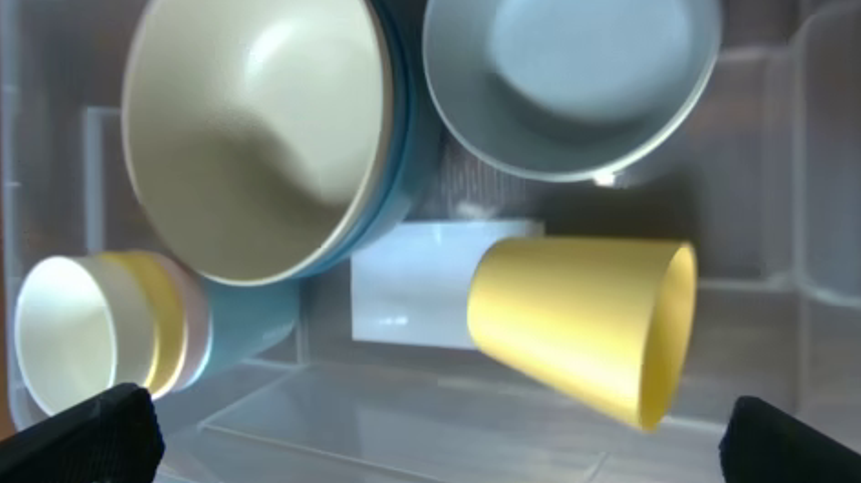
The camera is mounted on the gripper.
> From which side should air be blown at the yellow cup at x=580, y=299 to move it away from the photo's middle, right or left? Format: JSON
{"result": "left"}
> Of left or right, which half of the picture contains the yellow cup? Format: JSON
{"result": "right"}
